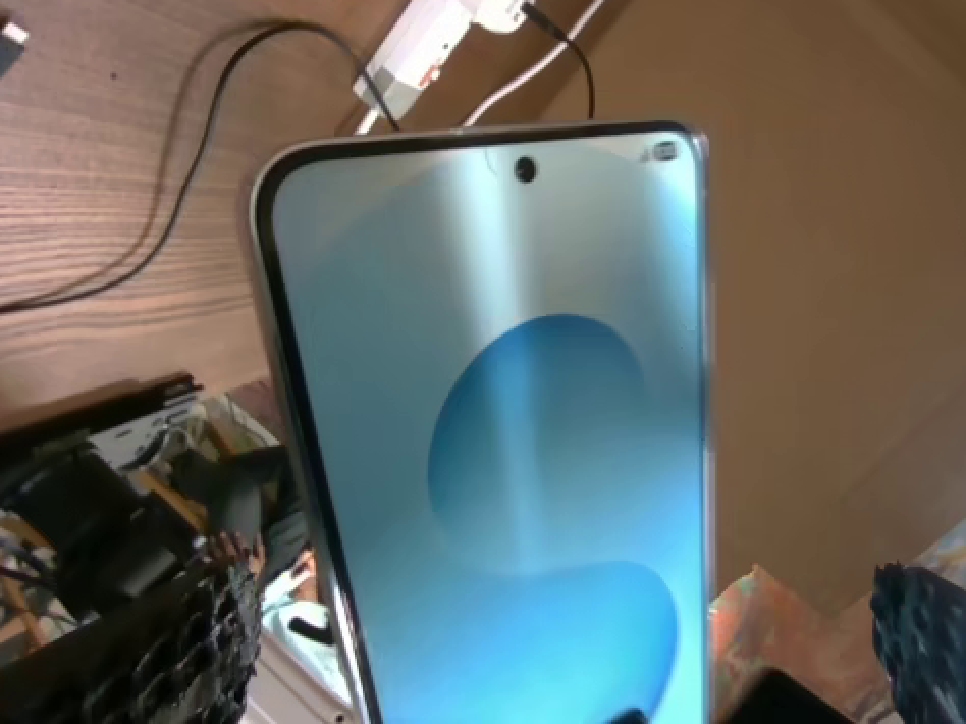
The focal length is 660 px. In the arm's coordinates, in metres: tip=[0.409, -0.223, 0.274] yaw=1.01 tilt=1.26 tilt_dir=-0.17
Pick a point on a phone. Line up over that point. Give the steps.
Phone: at (486, 302)
Where the gripper would land: (366, 412)
Error right in the picture: about 0.023 m
Error up in the picture: about -0.008 m (measured in the arm's xy plane; from this camera angle, the point appears above the landing spot)
Picture right, in the arm's axes = (cos(yaw), sin(yaw)) = (cos(1.01), sin(1.01)) = (0.532, 0.847)
Picture up, in the arm's axes = (-sin(yaw), cos(yaw)) = (-0.847, 0.532)
Move = error right * picture right + error up * picture up = 0.023 * (0.532, 0.847) + (-0.008) * (-0.847, 0.532) = (0.019, 0.015) m
Goal = tip + move = (0.409, -0.223) + (0.019, 0.015) = (0.428, -0.208) m
Length of the move = sqrt(0.019^2 + 0.015^2) = 0.024 m
Lined up already (within 0.02 m)? 0.024 >= 0.02, so no
